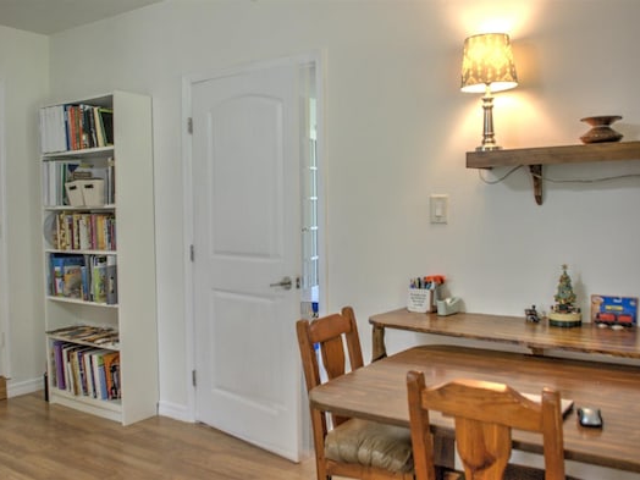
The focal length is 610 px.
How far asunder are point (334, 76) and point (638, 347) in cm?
183

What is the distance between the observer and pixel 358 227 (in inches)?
117

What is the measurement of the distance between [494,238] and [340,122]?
0.95 m

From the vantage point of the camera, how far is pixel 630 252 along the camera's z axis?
7.46ft

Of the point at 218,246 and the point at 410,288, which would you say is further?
the point at 218,246

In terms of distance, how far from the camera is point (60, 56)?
4.43 meters

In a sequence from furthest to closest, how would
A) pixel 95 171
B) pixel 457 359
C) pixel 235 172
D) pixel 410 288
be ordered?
pixel 95 171, pixel 235 172, pixel 410 288, pixel 457 359

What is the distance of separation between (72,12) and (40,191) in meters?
1.23

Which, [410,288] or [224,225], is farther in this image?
[224,225]

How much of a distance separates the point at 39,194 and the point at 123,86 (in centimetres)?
112

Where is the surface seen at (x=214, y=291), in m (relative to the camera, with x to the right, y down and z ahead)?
(-0.61, 0.30, 3.55)

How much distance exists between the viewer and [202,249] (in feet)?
11.9

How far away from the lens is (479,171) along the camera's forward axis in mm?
2594

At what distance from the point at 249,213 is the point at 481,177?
131 centimetres

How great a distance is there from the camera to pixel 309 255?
3269 mm

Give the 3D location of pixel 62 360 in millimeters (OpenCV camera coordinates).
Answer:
(-1707, 803, 4106)

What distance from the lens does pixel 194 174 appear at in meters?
3.62

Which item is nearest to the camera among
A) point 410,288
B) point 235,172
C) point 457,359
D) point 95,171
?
point 457,359

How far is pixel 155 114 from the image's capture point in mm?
3821

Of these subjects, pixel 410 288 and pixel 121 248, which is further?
pixel 121 248

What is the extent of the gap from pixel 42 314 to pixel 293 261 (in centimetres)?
241

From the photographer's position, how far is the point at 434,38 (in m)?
2.69

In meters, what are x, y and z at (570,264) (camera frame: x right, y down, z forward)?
(0.98, 0.10, 2.39)
